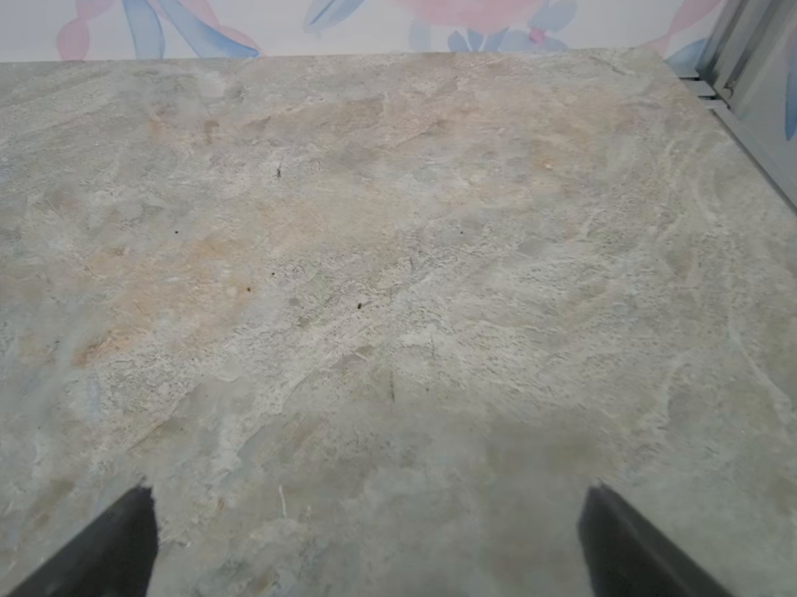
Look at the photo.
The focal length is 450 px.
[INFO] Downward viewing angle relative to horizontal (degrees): 53
